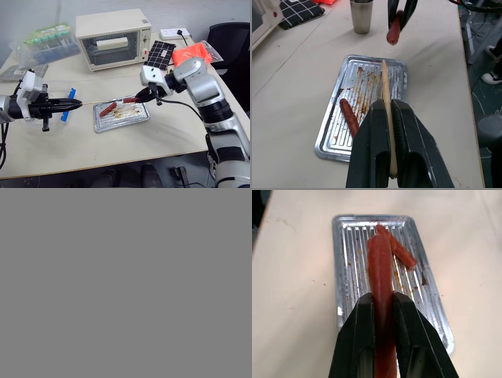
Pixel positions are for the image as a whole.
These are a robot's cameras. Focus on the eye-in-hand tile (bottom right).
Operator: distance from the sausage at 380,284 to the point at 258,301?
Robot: The 3D distance between the sausage at 380,284 and the point at 258,301 comes to 20.2 centimeters.
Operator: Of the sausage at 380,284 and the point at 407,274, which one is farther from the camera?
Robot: Between the point at 407,274 and the sausage at 380,284, the greater distance from the camera belongs to the point at 407,274.
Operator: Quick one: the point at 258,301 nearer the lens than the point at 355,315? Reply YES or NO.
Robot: NO
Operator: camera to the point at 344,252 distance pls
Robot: From the lens, the point at 344,252 is about 23.4 centimeters away.
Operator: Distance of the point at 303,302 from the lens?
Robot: Seen from the camera, the point at 303,302 lies at a depth of 21.2 centimeters.
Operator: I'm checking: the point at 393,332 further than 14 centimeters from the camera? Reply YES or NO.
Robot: NO
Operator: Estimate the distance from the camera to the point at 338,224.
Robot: The point at 338,224 appears at a camera distance of 25.0 centimeters.
